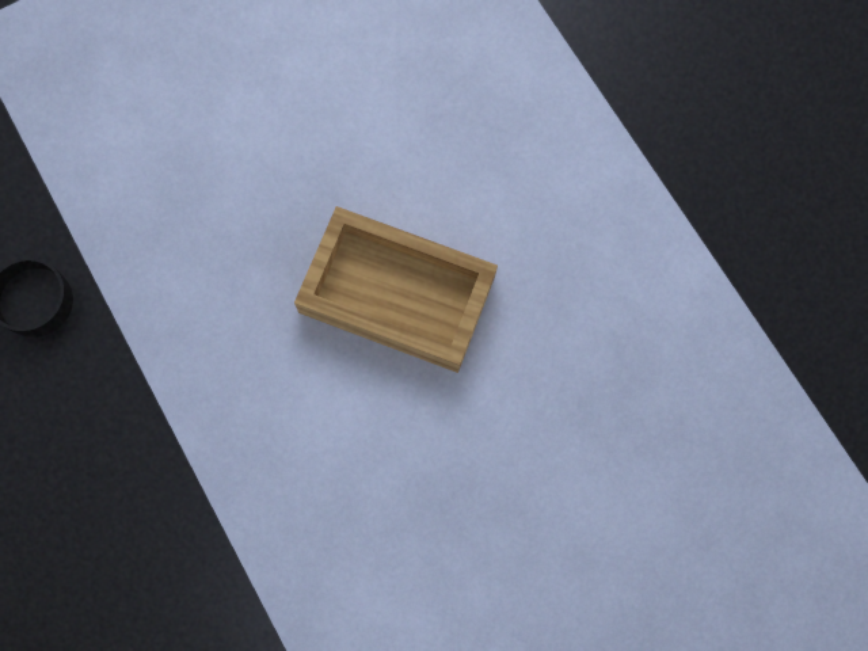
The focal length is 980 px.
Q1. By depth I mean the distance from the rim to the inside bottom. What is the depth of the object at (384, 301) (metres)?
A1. 0.011

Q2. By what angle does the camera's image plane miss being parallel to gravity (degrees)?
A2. 75

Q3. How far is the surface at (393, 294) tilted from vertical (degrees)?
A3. 90

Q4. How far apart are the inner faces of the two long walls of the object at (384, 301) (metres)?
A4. 0.035

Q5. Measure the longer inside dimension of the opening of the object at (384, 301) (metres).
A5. 0.063

